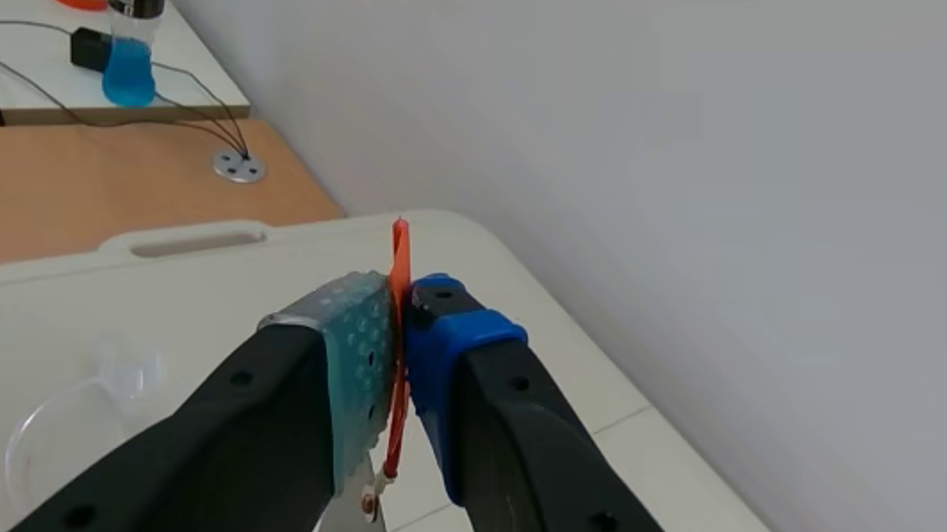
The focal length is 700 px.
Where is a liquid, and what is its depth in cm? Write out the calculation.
Pixel: (127, 81)
Edge pixels: (128, 38), (128, 106)
Size in the image = 106 - 38 = 68 px
Physical size ~ 9.3 cm
Depth = focal length * physical size / size in the image = 700 * 9.3 / 68 = 95.7 cm
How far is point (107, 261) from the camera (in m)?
0.485
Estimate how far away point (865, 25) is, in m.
0.482
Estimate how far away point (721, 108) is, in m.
0.571
